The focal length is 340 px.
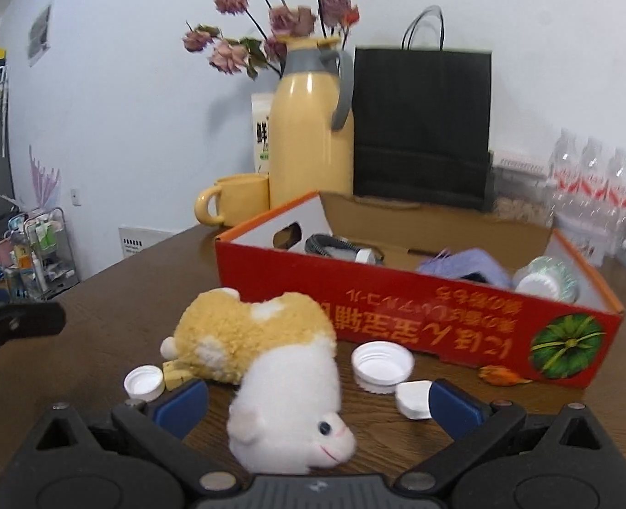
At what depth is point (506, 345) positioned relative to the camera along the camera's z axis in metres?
0.206

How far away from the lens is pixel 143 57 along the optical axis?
0.892 m

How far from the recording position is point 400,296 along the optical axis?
0.745 ft

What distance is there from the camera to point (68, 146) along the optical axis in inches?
48.27

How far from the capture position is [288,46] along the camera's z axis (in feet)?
1.581

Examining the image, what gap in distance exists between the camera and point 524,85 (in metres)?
0.515

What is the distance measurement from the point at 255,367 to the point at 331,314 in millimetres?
96

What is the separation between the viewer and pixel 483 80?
460 mm

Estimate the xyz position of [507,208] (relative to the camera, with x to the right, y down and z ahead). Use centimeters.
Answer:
(32.3, -8.7, 50.4)

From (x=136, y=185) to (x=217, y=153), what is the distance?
1.349ft

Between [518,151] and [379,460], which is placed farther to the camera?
[518,151]

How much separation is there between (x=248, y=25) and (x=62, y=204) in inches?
52.27

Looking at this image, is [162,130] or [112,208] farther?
[112,208]

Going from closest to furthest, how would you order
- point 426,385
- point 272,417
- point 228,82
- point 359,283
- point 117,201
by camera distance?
point 272,417 < point 426,385 < point 359,283 < point 228,82 < point 117,201

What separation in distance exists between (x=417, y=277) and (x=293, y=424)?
12.6 centimetres

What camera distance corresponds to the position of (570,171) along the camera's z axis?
1.606 ft

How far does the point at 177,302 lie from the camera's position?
326mm

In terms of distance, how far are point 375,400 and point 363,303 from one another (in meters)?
0.070

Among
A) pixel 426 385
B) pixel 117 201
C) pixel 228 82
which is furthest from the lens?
pixel 117 201

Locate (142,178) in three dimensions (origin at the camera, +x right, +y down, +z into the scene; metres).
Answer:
(-0.586, -0.278, 1.059)

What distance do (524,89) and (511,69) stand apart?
0.048m

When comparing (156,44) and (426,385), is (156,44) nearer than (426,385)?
No

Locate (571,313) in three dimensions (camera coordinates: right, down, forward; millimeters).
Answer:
(173, 33, 177)
